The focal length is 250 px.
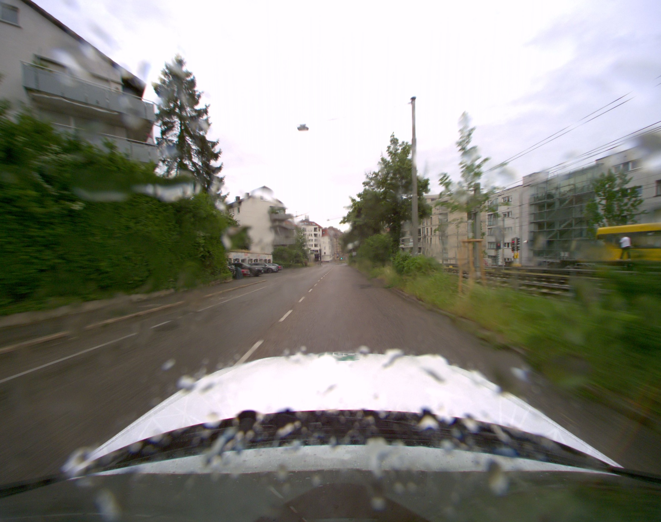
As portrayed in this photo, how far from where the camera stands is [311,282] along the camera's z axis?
56.6 feet

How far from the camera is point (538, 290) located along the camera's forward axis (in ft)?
17.5

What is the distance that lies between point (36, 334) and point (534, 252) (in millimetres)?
48899

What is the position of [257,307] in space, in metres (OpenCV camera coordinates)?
(-2.62, 1.61, 8.36)

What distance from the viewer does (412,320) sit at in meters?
6.12

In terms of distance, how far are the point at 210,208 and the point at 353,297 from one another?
12.5 meters

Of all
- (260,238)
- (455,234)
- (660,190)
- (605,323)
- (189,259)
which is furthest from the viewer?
(455,234)

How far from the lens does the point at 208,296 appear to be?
1205cm

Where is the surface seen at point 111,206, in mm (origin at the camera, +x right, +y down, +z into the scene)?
(-8331, -1942, 9214)

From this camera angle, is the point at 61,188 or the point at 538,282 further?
the point at 61,188

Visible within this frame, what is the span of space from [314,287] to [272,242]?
4259 cm

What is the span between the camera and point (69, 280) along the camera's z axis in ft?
25.1

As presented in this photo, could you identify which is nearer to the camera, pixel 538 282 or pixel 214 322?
pixel 538 282

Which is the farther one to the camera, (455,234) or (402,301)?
(455,234)

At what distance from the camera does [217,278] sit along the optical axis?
55.3ft

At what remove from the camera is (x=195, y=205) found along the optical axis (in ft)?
47.8

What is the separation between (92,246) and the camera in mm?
8382

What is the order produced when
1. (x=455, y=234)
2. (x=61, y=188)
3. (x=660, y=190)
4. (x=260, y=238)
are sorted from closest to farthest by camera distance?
1. (x=61, y=188)
2. (x=660, y=190)
3. (x=260, y=238)
4. (x=455, y=234)

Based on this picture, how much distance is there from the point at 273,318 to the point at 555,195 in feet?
146

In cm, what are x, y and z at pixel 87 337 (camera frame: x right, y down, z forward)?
(-567, 177, 566)

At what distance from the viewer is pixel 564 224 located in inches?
1279

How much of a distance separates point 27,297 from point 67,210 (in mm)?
2746

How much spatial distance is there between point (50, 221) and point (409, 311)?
10.9 metres
